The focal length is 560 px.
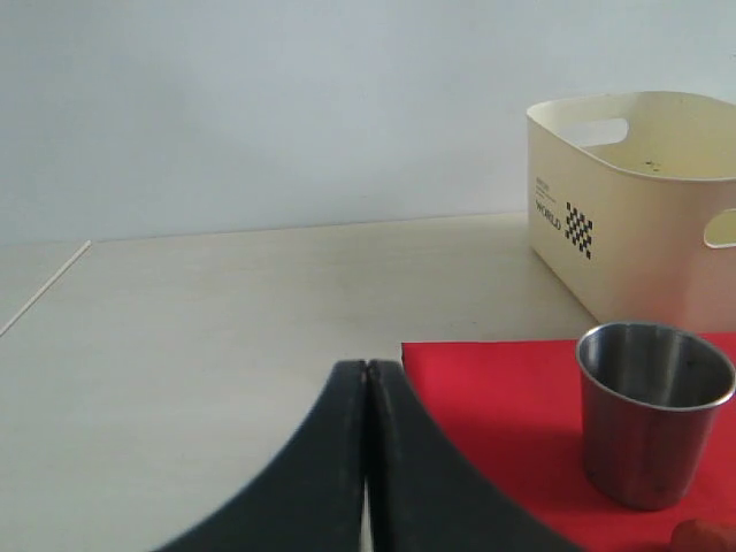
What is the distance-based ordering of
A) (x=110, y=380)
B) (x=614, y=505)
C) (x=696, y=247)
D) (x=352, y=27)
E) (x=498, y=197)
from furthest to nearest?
(x=498, y=197) > (x=352, y=27) > (x=110, y=380) > (x=696, y=247) > (x=614, y=505)

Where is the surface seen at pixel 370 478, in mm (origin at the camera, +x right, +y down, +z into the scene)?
(1, 40, 100)

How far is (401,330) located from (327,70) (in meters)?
0.295

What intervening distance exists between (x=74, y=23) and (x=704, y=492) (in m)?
0.661

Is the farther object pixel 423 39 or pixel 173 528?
pixel 423 39

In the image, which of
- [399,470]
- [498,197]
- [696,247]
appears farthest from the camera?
[498,197]

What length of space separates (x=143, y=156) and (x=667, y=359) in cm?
56.0

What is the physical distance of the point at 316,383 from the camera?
430 mm

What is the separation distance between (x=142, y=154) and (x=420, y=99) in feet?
1.050

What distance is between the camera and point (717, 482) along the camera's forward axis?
0.316 m

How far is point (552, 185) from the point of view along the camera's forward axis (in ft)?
1.633

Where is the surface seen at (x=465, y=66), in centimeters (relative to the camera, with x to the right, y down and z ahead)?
(10.5, -19.5, 60.0)

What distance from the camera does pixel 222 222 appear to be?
0.688 meters

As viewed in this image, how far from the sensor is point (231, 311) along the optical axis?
0.532 m

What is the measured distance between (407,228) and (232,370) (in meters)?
0.289

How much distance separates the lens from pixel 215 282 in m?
0.584

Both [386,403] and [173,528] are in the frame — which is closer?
[386,403]

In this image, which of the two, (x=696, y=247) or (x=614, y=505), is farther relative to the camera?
(x=696, y=247)

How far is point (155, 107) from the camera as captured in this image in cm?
62.2

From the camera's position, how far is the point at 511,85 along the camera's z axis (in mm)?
610

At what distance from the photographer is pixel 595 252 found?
0.445 meters

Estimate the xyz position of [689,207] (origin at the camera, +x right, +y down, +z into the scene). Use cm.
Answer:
(20.3, -2.7, 35.9)

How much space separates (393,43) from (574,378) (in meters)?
0.378
